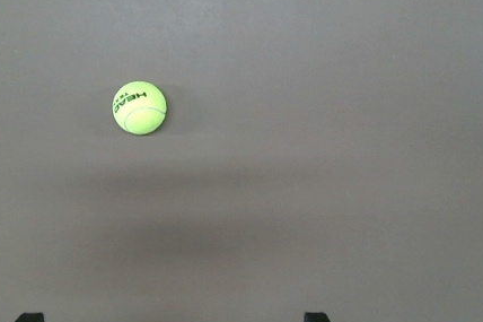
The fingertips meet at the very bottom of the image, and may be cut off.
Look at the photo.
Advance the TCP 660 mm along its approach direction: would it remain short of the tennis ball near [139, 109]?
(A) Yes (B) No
(B)
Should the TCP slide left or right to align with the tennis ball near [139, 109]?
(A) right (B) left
(B)
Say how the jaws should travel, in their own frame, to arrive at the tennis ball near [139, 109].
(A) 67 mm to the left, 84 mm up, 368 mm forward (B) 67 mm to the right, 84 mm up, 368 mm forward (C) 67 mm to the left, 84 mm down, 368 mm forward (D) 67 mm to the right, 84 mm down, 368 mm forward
(A)
